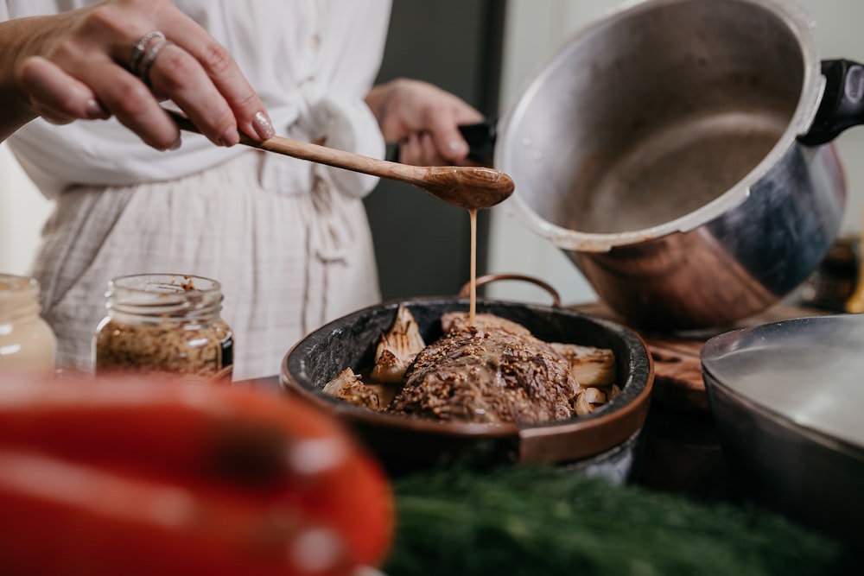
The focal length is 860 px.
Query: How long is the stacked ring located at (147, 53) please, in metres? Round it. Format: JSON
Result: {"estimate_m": 0.02}
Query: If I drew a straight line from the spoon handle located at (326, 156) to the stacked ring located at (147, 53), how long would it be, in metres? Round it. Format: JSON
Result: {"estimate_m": 0.09}
